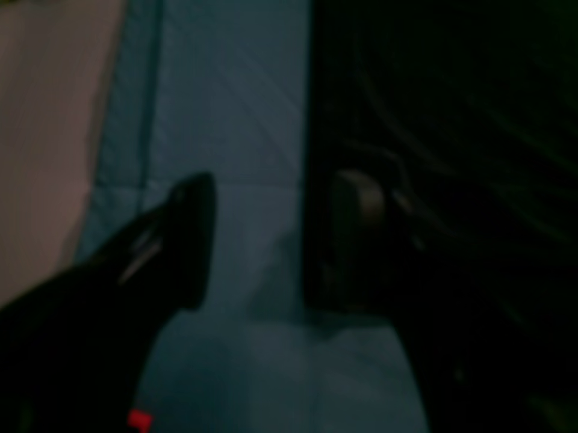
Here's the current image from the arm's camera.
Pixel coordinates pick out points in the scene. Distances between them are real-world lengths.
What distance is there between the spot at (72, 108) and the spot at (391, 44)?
Roughly 8.6 in.
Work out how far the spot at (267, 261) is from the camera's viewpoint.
I'd estimate 7.8 in.
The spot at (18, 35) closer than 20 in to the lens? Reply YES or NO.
YES.
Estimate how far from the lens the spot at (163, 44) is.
I'd say 8.6 in.
